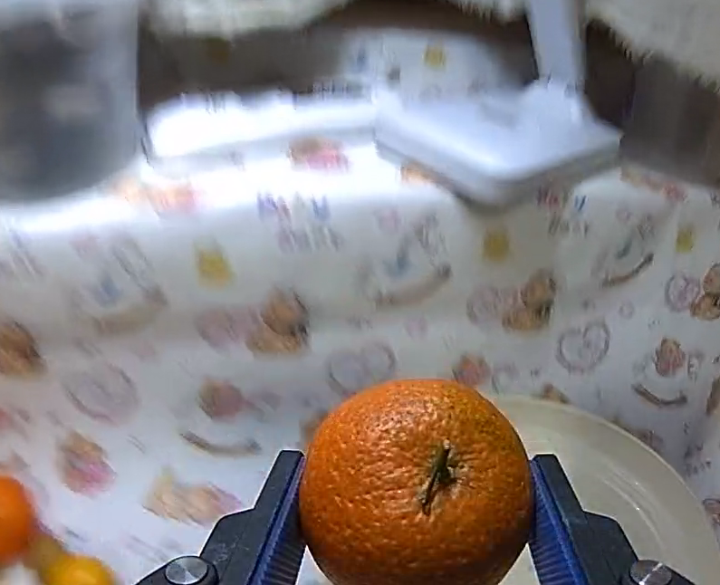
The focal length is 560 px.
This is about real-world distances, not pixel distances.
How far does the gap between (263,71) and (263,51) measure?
0.012 meters

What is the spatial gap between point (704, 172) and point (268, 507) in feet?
1.077

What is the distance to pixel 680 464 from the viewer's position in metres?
0.309

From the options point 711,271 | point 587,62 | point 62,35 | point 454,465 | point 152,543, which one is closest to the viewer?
point 454,465

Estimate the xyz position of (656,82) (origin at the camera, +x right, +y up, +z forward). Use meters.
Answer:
(0.172, 0.128, 0.280)

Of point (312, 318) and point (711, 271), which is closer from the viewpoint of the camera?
point (312, 318)

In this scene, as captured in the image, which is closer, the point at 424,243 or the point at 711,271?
the point at 424,243

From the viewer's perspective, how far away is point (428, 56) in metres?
0.321

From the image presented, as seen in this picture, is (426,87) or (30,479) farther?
(426,87)

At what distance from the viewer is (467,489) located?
0.093 meters

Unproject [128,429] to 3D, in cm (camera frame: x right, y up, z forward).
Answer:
(-12.0, -6.8, 26.2)

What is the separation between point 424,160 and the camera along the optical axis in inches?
9.88

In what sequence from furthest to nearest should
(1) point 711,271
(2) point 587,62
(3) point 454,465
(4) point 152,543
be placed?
(1) point 711,271 > (2) point 587,62 > (4) point 152,543 > (3) point 454,465

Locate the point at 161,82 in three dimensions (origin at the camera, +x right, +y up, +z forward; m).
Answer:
(-0.116, 0.122, 0.293)

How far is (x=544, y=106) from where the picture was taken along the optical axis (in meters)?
0.293

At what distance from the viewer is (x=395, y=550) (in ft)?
0.291

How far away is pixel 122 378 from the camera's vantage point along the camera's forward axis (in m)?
0.250

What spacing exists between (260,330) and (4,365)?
0.431ft

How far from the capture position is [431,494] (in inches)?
3.61

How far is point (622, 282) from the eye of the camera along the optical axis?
296mm

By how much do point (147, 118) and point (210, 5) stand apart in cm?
6.6

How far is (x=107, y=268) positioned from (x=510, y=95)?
0.238 meters

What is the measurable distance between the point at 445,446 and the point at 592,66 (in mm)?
290
